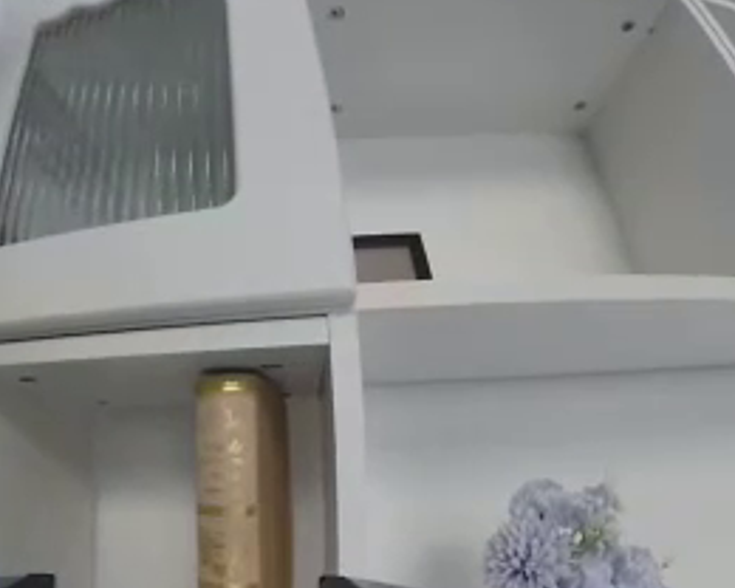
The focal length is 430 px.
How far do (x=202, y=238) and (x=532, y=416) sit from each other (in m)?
0.397

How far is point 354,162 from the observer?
0.559 m

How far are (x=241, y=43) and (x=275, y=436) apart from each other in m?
0.291

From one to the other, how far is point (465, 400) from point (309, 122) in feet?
1.070

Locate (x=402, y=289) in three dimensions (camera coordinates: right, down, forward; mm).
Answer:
(19, -2, 236)

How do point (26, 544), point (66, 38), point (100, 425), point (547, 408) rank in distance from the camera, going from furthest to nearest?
1. point (547, 408)
2. point (100, 425)
3. point (66, 38)
4. point (26, 544)

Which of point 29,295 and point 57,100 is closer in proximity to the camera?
point 29,295

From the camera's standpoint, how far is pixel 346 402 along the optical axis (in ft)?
0.703

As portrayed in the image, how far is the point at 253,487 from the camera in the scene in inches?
9.30

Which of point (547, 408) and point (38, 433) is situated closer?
point (38, 433)

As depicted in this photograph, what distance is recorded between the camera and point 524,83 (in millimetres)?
521

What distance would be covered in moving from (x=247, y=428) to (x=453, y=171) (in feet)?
1.437

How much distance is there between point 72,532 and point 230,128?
0.395m

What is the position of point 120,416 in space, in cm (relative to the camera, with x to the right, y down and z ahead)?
(-26.2, 13.2, 39.4)

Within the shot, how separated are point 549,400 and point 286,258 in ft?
1.227

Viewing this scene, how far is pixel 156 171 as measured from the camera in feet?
0.786

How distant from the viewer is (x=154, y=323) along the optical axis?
0.211 meters

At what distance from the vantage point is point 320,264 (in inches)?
8.67

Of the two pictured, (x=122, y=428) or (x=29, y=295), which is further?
(x=122, y=428)

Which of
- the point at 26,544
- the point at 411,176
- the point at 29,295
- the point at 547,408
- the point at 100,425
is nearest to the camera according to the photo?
the point at 29,295

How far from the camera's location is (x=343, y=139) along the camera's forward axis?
56.7 centimetres

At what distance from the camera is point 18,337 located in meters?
0.201

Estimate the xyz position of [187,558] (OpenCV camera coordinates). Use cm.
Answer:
(-16.7, 27.2, 35.8)
